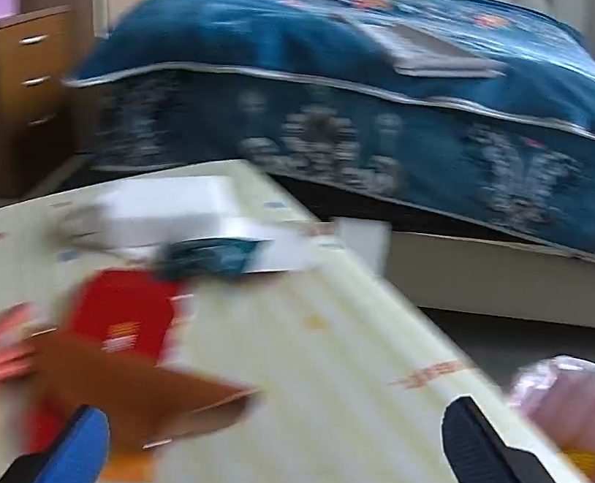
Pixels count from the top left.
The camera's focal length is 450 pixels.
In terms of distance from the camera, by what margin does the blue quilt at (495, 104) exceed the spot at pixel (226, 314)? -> 9.6 inches
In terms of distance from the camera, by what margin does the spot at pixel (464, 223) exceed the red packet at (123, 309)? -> 15.5 inches
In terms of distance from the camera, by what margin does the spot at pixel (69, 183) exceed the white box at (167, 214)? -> 39.9 inches
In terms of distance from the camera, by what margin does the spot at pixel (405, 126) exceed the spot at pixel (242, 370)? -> 12.5 inches
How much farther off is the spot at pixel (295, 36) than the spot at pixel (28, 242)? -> 7.0 inches
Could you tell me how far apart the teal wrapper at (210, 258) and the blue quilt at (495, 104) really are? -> 17.3 inches
